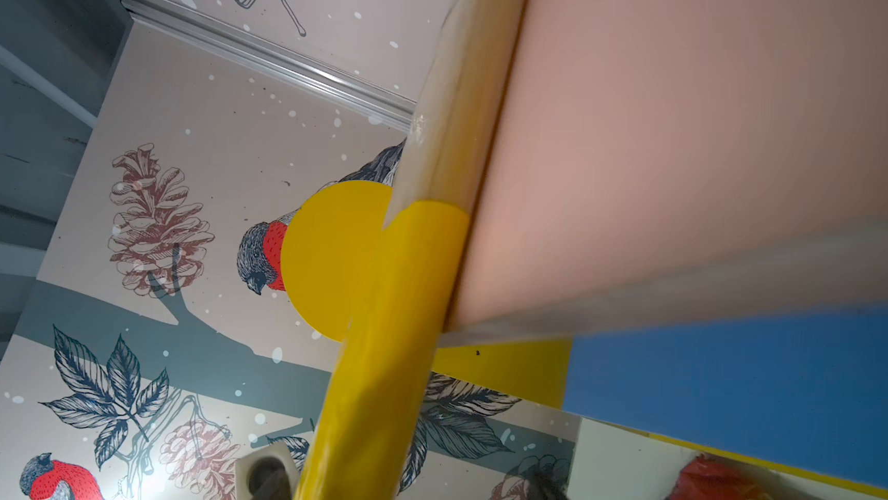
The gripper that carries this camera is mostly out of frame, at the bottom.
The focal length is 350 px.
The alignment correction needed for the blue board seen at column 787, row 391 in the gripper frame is 25.7 cm right and 7.5 cm down.
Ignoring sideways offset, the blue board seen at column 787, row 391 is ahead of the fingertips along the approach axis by 12.2 cm.
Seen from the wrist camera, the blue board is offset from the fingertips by 25.7 cm right.
